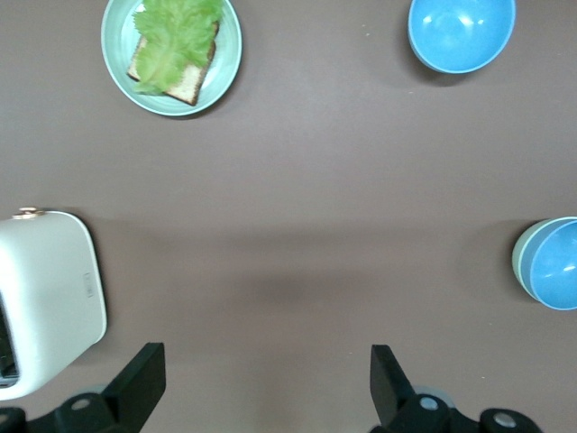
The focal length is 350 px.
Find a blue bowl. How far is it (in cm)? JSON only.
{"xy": [455, 35], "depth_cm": 49.0}
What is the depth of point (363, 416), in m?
0.627
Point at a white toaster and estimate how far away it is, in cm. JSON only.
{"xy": [52, 311], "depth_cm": 46.6}
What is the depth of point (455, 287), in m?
0.574
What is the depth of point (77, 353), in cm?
53.2
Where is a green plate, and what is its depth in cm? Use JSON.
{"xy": [121, 36], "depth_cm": 50.2}
